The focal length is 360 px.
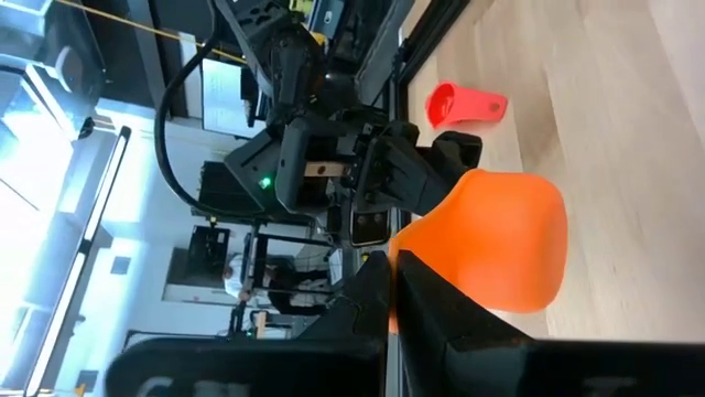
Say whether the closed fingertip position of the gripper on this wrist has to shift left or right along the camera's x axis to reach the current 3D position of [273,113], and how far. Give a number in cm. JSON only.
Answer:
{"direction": "left", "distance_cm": 8.0}

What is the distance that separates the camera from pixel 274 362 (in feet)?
0.116

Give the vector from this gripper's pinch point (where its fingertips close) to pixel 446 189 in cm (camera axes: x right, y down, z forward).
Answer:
(4.8, -2.8, 11.7)

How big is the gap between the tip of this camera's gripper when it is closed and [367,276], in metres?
0.025

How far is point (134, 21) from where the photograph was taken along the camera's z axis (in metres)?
3.270

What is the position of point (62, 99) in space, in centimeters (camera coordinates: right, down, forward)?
(-285.3, -100.1, 343.2)

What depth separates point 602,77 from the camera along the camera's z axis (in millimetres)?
292

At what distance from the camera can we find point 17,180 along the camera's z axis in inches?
133.58

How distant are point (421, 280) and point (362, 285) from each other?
0.046ft

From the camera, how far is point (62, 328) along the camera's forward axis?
3.863 meters

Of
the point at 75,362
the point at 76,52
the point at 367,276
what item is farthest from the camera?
the point at 75,362

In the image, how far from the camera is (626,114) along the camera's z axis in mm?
268

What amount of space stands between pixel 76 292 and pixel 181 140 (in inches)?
80.91

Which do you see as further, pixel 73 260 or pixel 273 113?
pixel 73 260

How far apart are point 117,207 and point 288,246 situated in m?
2.130

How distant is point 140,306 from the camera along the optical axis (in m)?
4.091

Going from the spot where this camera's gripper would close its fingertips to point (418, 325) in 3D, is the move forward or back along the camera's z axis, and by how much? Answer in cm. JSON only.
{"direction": "back", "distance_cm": 3.4}

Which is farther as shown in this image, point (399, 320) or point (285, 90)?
point (285, 90)

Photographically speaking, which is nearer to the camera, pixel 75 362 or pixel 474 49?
pixel 474 49

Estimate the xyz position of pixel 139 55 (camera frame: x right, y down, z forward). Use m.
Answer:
(-2.184, -1.485, 3.570)

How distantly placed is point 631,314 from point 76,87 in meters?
4.591

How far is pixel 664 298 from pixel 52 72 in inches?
167.24

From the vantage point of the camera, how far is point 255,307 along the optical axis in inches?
144.58

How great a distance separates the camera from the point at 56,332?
12.567 ft

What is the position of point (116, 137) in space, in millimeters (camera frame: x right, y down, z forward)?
(-2909, -795, 4297)

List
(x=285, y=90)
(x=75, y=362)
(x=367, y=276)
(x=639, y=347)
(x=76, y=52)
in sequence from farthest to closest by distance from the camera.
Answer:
1. (x=75, y=362)
2. (x=76, y=52)
3. (x=285, y=90)
4. (x=367, y=276)
5. (x=639, y=347)

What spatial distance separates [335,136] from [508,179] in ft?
0.397
